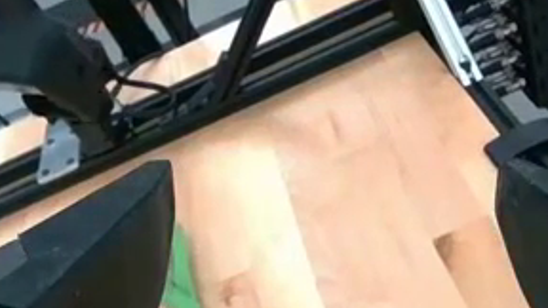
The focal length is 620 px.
Work out how far pixel column 352, row 40 is from pixel column 31, row 272. Give it in cm.
About 60.8cm
Less than 30cm from the camera: is that where pixel column 430, row 299 is? Return a boolean.
False
Depth estimate for pixel column 352, row 40, please. Give it in cm.
About 65.1cm
Measure how far pixel column 48, row 175 and pixel column 404, row 236 are from each other. Give it in cm.
About 40.3cm
What's nearer the camera in this picture, pixel column 442, row 265 or pixel column 31, row 272?
Pixel column 31, row 272
Tell which is farther away: pixel column 404, row 236 or pixel column 29, row 78.
Pixel column 404, row 236
Estimate the camera's range to pixel column 48, row 175. Give it in cm.
About 68.4cm
